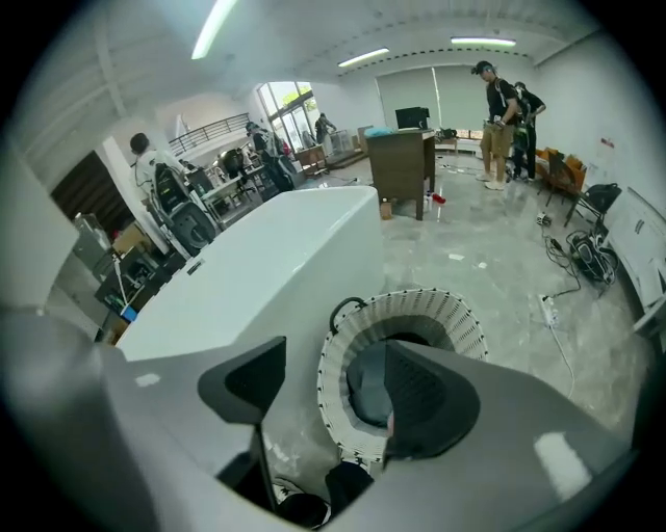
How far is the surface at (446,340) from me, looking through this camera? 39.4 centimetres
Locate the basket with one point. (458,318)
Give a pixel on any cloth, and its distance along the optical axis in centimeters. (372,391), 35.5 centimetres
